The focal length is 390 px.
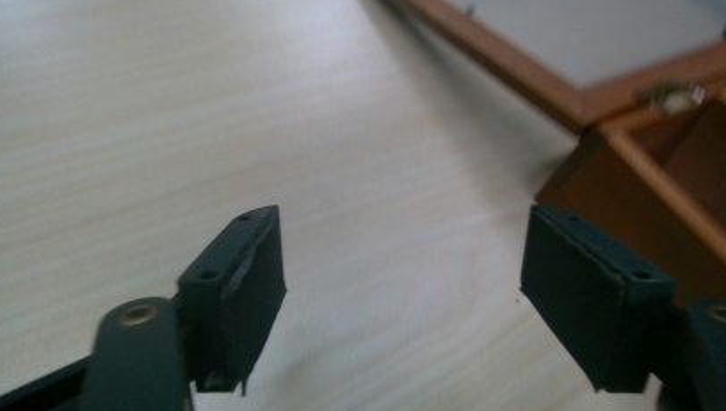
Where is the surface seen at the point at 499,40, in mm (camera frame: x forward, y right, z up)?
(184, 65, 79)

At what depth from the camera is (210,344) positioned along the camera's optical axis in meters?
0.063

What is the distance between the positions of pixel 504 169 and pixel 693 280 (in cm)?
8.8

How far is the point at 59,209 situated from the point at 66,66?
9.4cm

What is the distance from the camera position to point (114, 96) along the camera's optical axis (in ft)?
0.652

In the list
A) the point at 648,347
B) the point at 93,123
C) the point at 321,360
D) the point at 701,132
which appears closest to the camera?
the point at 648,347

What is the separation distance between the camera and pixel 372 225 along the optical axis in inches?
6.72

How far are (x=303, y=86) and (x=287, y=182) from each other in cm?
6.5

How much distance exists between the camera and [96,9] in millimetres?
235

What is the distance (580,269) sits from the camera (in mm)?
77

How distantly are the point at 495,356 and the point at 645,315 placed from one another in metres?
0.088

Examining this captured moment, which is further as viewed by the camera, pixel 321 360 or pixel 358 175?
pixel 358 175

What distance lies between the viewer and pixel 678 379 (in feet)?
0.200

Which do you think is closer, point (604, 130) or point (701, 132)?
point (604, 130)

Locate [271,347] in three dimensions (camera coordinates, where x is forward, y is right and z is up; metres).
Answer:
(0.140, -0.033, -0.052)

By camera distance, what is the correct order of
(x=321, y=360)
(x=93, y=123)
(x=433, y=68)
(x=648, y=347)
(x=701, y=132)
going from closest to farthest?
(x=648, y=347) → (x=321, y=360) → (x=701, y=132) → (x=93, y=123) → (x=433, y=68)

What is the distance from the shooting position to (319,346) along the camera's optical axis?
142 mm

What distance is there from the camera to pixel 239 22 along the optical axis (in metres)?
0.239

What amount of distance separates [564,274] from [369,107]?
149 mm

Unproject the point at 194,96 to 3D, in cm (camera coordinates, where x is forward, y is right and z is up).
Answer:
(20.3, -8.8, 5.7)

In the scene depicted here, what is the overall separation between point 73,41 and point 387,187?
0.198 m

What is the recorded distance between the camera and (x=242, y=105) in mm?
202

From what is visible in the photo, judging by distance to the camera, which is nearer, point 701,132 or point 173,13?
point 701,132
